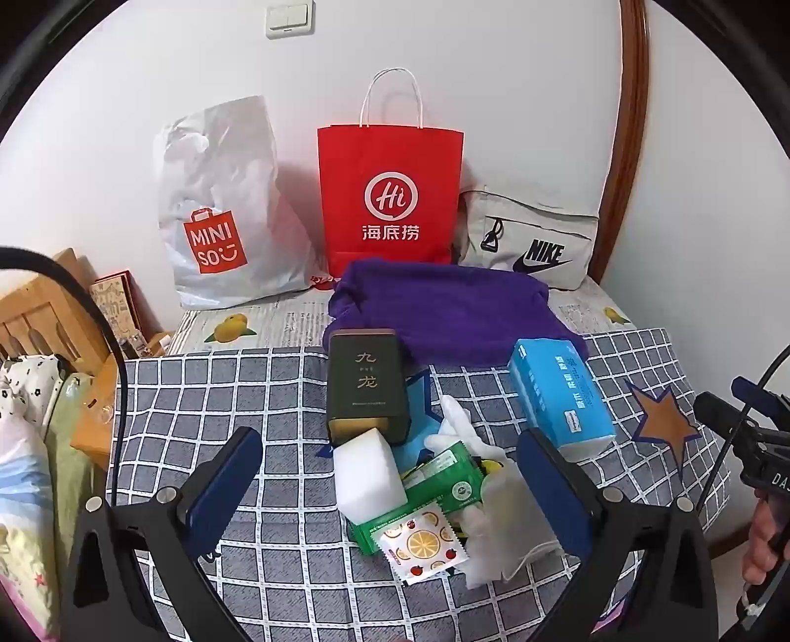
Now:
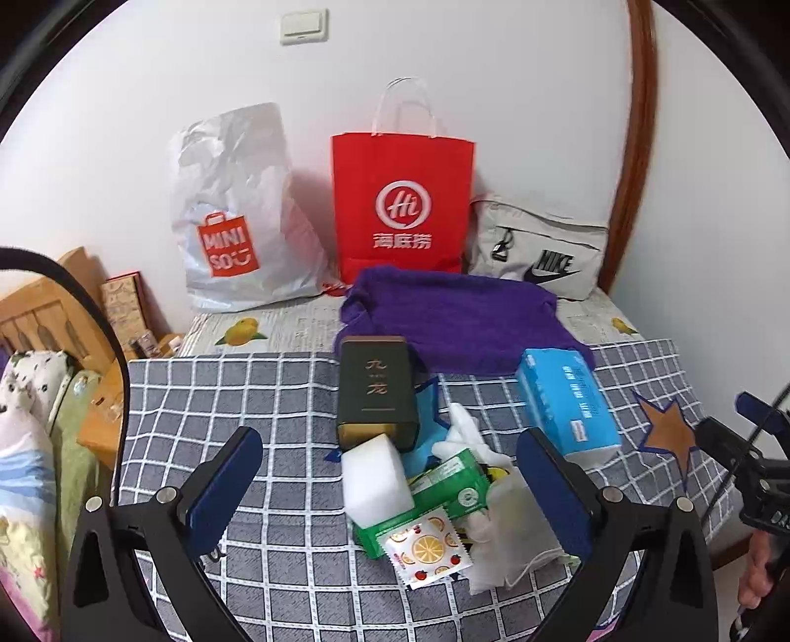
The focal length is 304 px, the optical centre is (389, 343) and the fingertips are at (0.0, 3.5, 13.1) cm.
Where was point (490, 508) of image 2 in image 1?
[485, 502]
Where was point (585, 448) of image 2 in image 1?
[580, 439]
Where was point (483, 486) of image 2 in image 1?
[476, 480]
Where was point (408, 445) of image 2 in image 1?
[399, 439]
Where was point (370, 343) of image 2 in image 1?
[359, 337]
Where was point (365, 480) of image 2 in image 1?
[357, 475]
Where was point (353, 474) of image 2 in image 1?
[345, 470]
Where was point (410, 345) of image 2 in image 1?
[400, 338]
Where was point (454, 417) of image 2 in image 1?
[445, 409]
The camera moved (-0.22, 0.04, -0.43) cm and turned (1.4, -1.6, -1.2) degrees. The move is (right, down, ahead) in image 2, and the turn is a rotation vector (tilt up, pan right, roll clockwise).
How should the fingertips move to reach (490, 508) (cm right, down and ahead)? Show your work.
Match in image 1: (485, 502)
Lens distortion: too large to triangulate
Estimated depth ≈ 21.0 cm
Right of the camera ≈ 8.2 cm
Down from the camera ≈ 13.4 cm
Offset = (right, down, depth) - fingertips = (8.2, 13.4, 21.0) - (0.0, 3.5, 13.1) = (8.2, 9.9, 7.9) cm
Between the fingers? no
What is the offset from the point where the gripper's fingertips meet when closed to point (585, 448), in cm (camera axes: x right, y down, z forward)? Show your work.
Match in image 1: (580, 439)
Lens distortion: too large to triangulate
Estimated depth ≈ 25.2 cm
Right of the camera ≈ 20.2 cm
Down from the camera ≈ 10.8 cm
Offset = (right, down, depth) - fingertips = (20.2, 10.8, 25.2) - (0.0, 3.5, 13.1) = (20.2, 7.3, 12.1) cm
Between the fingers? no
